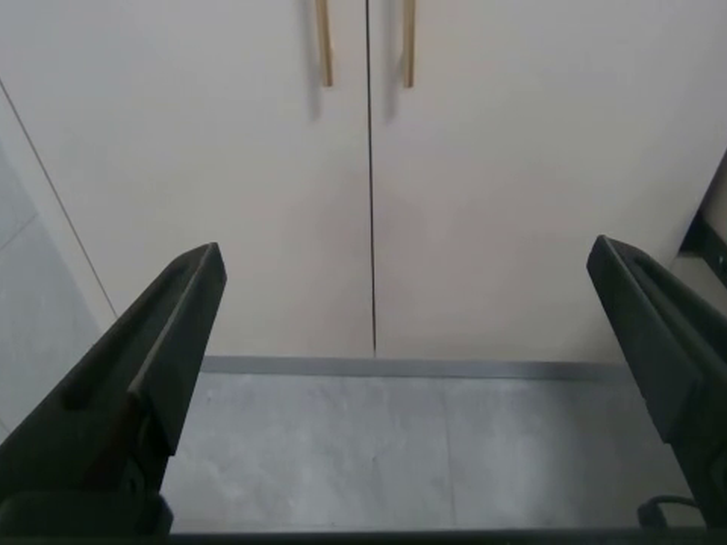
Query: the camera and the point at (x=703, y=218) less than 38 cm apart? Answer in JSON.
Result: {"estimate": false}
Query: camera distance: the point at (x=81, y=121) less than the point at (x=524, y=460)? Answer in JSON.
Result: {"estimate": true}
Query: Between the point at (x=64, y=103) and the point at (x=547, y=29), which is nearer the lens? Answer in JSON.
Result: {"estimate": "point at (x=547, y=29)"}
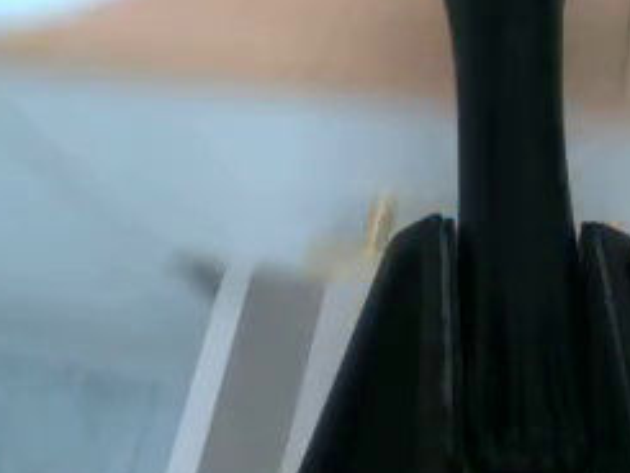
Query: the camera and the point at (x=1, y=404) less than 50 cm apart? Answer in JSON.
Result: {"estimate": false}
Query: camera distance: the point at (x=307, y=320) less than the point at (x=168, y=34)? Answer in JSON.
Result: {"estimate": false}
Query: Between the point at (x=495, y=142) and the point at (x=348, y=11), which is nearer the lens? Answer in JSON.
Result: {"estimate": "point at (x=495, y=142)"}
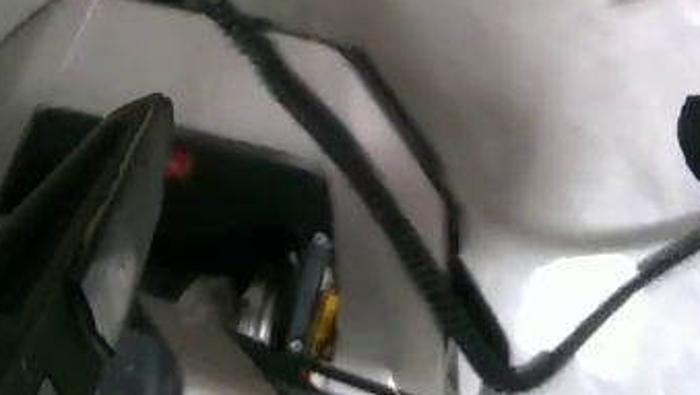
Query: the camera and the point at (x=577, y=152) less than 170 cm apart? Answer in JSON.
Result: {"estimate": true}
Query: camera distance: the point at (x=624, y=61) less than the point at (x=360, y=96)? Answer in JSON.
Result: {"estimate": false}
